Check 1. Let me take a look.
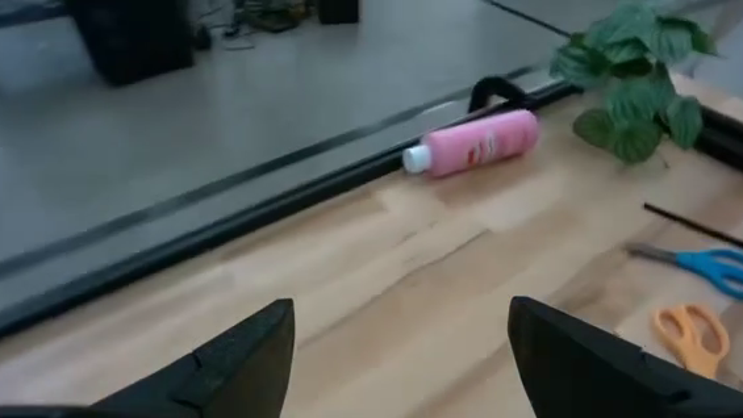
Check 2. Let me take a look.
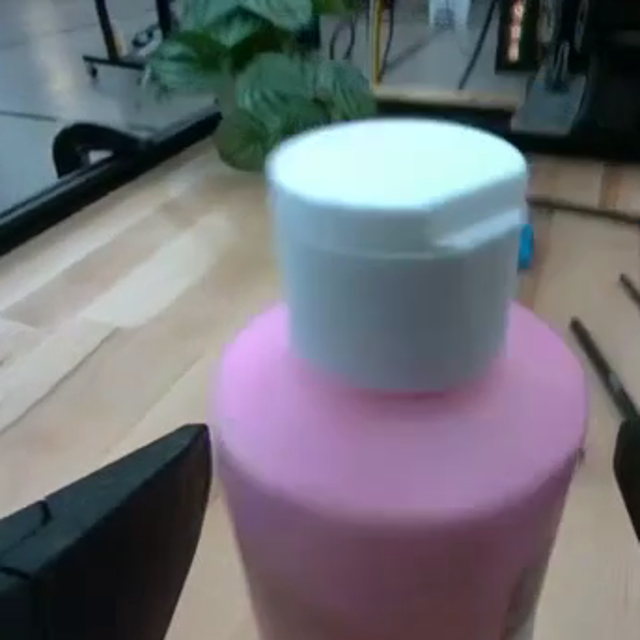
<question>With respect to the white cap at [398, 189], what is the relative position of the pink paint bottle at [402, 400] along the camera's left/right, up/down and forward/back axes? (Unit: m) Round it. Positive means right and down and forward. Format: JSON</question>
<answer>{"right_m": 0.00, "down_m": 0.02, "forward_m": 0.01}</answer>
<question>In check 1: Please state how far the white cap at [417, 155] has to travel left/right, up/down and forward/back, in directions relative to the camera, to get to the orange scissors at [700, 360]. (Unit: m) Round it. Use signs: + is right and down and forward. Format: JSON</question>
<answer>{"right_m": 0.21, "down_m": 0.19, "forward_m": -0.13}</answer>
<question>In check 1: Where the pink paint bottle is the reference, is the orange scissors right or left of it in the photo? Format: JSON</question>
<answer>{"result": "right"}</answer>
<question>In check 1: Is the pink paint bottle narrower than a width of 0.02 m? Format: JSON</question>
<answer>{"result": false}</answer>
